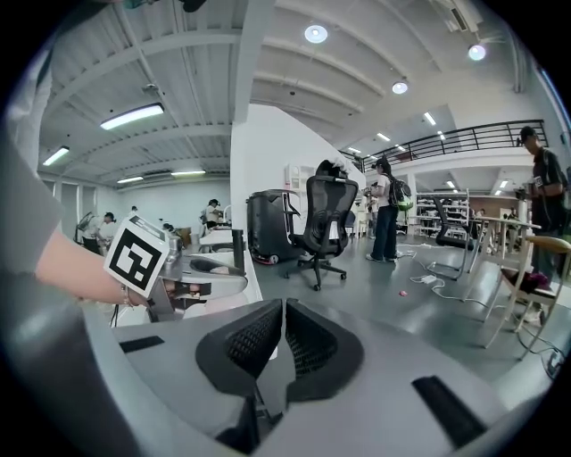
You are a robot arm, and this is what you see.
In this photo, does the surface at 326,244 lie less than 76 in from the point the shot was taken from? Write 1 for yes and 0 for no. 1
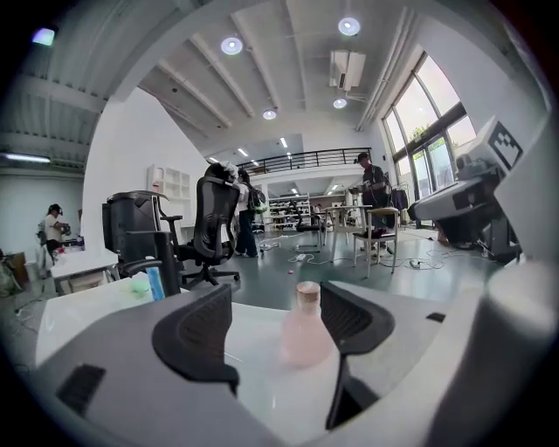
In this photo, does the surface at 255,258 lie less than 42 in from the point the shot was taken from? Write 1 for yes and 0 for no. 0
